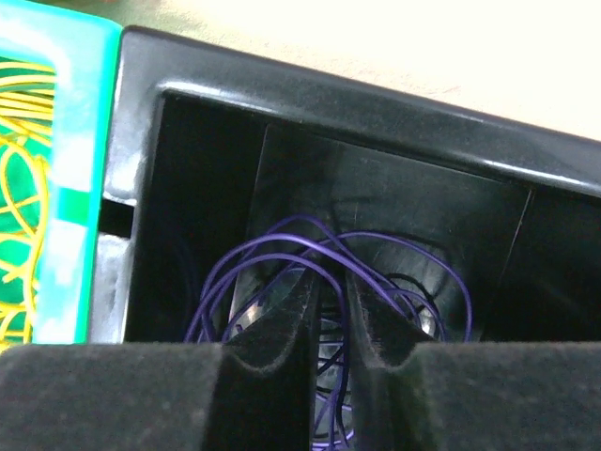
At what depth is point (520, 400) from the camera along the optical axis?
2.9 cm

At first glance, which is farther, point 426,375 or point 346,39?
point 346,39

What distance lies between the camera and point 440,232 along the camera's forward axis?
0.482ft

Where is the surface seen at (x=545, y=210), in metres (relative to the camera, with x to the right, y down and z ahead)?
(0.080, -0.005, 0.126)

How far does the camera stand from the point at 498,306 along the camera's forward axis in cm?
14.4

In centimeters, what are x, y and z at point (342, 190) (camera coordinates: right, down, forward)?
(1.6, -1.3, 15.0)

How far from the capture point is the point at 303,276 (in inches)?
5.09

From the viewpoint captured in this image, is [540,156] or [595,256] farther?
[595,256]

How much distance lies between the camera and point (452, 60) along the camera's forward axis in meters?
0.139

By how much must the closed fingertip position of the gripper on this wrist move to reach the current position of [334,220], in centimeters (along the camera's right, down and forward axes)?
(0.1, -2.0, 0.3)

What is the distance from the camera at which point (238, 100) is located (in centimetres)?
7.3

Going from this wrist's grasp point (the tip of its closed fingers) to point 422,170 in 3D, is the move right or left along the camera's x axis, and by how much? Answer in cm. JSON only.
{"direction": "right", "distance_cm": 3.2}

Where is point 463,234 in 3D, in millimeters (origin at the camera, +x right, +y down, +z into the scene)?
(60, 3, 146)

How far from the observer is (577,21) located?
0.428 feet

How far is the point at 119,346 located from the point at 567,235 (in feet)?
0.383

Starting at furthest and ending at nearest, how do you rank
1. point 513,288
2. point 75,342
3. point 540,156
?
point 513,288
point 75,342
point 540,156

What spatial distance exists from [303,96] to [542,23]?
11.2 cm

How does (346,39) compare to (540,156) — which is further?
(346,39)

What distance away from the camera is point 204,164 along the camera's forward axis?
10.0 centimetres

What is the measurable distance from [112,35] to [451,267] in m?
0.125

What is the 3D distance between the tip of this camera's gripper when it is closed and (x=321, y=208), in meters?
0.025

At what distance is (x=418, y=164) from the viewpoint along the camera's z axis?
144 mm

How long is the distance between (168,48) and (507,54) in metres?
0.117

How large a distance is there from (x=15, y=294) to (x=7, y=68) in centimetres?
8.8

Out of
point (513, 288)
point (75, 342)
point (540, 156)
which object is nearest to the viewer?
point (540, 156)

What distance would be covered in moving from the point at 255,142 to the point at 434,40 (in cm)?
7.2
